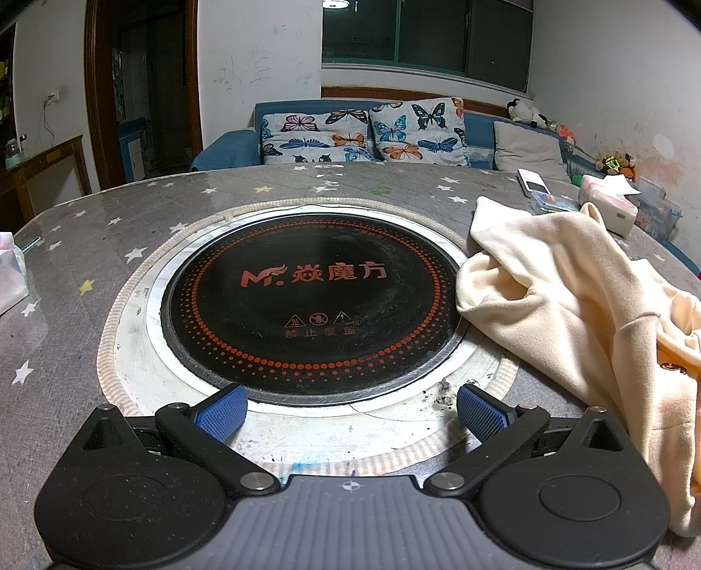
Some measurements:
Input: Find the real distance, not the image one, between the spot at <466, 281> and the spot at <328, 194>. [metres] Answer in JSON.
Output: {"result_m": 0.229}
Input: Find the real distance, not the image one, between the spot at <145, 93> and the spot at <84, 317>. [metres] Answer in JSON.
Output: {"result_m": 4.047}
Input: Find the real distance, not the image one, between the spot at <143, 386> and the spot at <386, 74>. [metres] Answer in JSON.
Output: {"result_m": 2.684}
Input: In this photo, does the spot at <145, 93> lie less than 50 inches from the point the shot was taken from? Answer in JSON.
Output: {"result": false}
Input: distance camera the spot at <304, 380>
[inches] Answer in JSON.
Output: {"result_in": 6.8}
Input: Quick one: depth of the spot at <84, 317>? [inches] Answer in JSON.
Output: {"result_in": 7.7}
